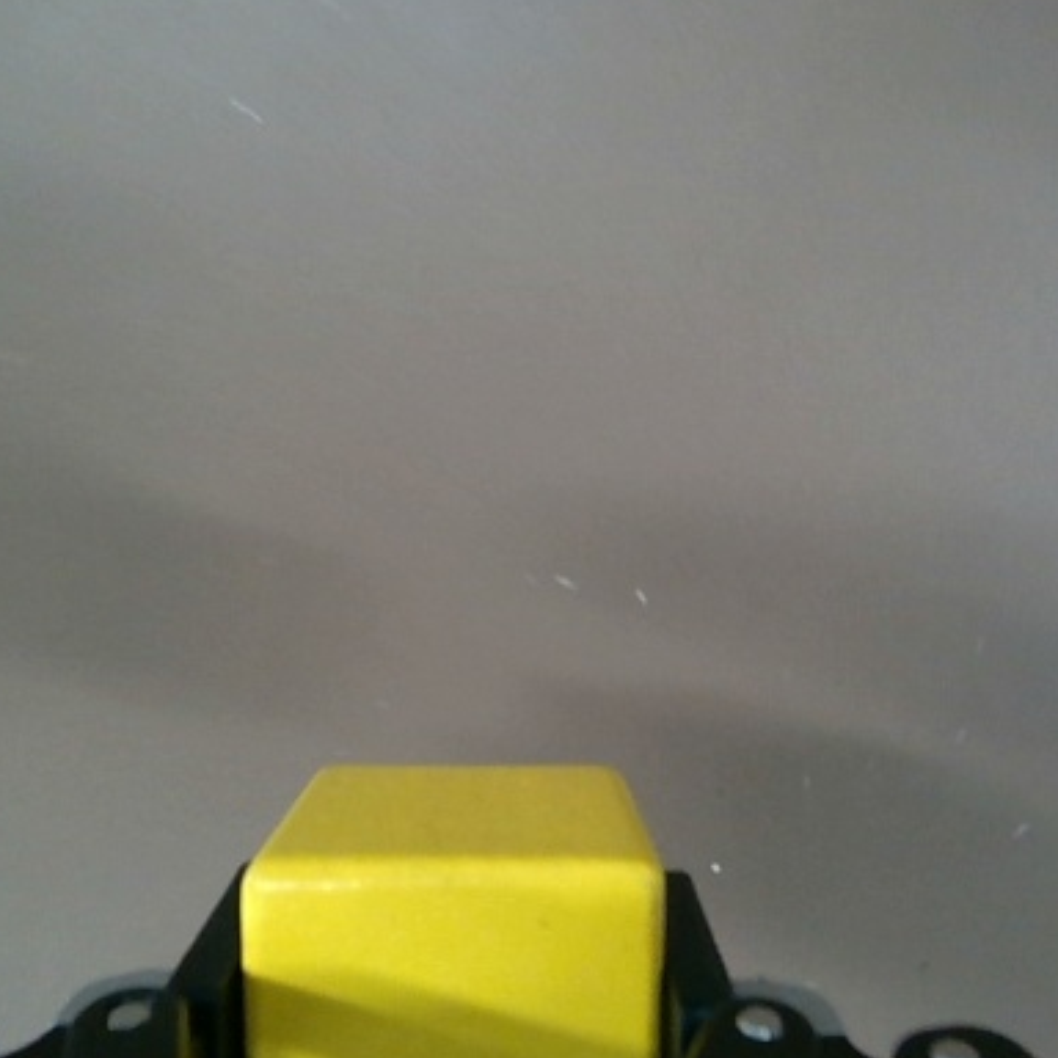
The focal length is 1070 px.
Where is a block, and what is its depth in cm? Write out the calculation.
Pixel: (455, 927)
Endpoints: (246, 980), (657, 980)
Size in the image = 657 - 246 = 411 px
Real size ~ 4.9 cm
Distance = focal length * real size / size in the image = 1070 * 4.9 / 411 = 12.8 cm
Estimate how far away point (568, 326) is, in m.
0.284
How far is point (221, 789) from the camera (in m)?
0.327
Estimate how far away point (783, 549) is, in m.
0.296
